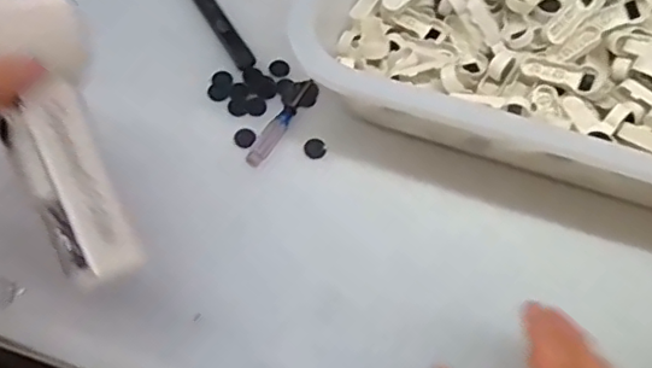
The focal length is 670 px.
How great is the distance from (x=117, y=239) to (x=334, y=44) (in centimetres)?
20.7

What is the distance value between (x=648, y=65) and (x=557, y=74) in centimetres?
5.6

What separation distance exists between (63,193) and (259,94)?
0.619 ft

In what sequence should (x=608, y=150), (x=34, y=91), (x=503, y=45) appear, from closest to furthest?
(x=34, y=91) < (x=608, y=150) < (x=503, y=45)

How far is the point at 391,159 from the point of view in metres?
0.46

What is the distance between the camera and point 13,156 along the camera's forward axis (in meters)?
0.31

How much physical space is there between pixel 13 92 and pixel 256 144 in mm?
174

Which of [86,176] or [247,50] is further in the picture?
[247,50]

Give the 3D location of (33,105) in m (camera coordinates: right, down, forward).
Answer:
(-0.140, -0.038, 0.312)

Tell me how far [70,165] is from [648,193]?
0.34 m

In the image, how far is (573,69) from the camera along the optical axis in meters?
0.44

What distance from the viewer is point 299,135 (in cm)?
45.0

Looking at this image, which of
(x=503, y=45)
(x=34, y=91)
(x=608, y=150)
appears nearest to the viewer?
(x=34, y=91)

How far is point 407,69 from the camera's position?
1.399 ft

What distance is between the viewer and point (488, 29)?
0.45 meters

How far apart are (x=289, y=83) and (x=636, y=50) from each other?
0.23 m

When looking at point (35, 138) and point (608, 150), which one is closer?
point (35, 138)

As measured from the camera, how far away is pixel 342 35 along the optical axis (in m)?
0.45

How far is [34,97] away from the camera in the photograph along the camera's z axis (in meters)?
0.31

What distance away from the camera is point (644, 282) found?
432mm

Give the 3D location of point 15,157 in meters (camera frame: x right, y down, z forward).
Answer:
(-0.149, -0.013, 0.313)

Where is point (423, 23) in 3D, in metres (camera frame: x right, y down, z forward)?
(0.068, -0.113, 0.465)
